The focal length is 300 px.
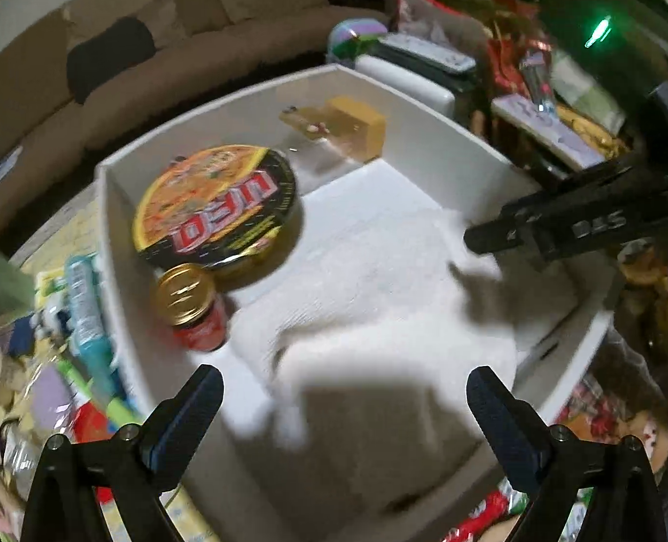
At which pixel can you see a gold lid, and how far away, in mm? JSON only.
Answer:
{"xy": [190, 302], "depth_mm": 194}

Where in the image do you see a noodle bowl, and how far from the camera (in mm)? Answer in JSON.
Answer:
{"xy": [214, 204], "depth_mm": 258}

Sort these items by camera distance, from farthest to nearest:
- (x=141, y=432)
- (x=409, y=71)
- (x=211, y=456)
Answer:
1. (x=409, y=71)
2. (x=211, y=456)
3. (x=141, y=432)

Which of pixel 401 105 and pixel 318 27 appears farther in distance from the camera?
pixel 318 27

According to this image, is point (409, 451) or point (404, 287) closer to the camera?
point (409, 451)

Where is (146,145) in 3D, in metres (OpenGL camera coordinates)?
(-0.196, 0.133, -0.254)

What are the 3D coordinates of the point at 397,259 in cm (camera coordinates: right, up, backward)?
(4.7, 0.8, -21.9)

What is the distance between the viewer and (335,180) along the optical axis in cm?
34.2

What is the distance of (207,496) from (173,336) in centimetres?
14.3

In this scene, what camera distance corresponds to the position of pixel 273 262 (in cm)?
28.4

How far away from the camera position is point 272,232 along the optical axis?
237mm

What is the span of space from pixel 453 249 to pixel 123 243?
27.2 cm

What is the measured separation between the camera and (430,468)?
0.151m

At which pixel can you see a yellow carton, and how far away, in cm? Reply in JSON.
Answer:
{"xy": [361, 126], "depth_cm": 31.5}

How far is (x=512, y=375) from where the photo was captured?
0.189 m

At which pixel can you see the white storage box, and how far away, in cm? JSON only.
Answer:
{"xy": [116, 224], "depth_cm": 21.2}

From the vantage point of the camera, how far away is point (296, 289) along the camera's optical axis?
20.7cm

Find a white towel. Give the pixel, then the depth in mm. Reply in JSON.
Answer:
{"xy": [371, 312], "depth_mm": 211}

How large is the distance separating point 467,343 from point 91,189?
0.562 meters

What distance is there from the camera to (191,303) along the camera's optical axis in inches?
7.63

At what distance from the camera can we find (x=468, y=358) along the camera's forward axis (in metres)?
0.200

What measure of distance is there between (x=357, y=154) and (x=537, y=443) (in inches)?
13.59
